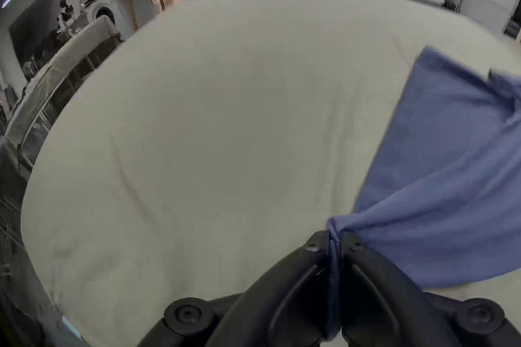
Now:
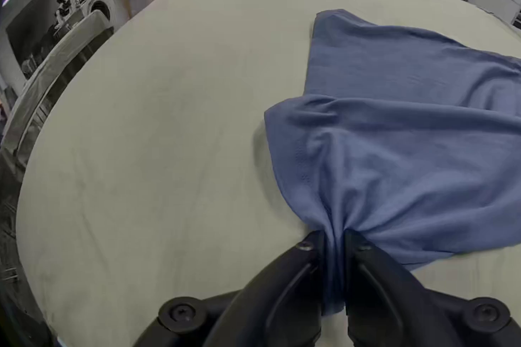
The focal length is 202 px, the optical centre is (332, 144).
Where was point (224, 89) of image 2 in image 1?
[255, 85]
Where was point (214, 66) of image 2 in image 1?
[242, 68]
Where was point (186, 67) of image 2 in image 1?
[216, 69]
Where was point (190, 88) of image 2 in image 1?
[224, 84]
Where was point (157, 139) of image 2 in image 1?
[199, 120]
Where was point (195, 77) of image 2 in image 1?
[227, 76]
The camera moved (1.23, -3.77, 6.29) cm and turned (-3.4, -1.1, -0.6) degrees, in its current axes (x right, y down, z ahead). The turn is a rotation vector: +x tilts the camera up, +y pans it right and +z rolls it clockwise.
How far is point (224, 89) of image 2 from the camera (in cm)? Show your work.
Match in image 1: (255, 85)
Lens distortion: too large to triangulate
Estimated depth ≈ 18.2 cm
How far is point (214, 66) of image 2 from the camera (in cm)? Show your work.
Match in image 1: (242, 68)
Lens distortion: too large to triangulate
Estimated depth ≈ 20.4 cm
